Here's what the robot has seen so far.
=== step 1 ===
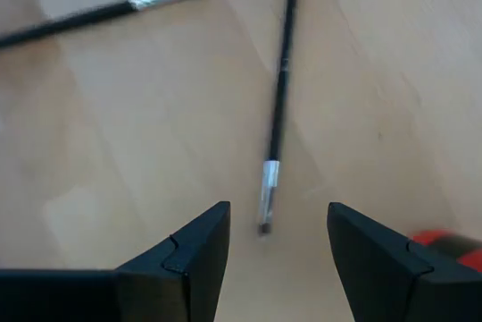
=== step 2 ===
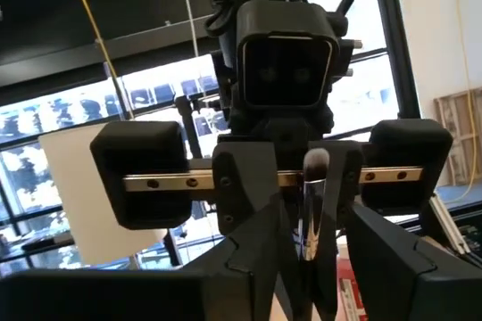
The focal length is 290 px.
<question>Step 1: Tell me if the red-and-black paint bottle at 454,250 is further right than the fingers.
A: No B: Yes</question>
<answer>B: Yes</answer>
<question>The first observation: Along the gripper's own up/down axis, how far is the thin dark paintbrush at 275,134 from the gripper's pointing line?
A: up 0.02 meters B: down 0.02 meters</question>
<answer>A: up 0.02 meters</answer>
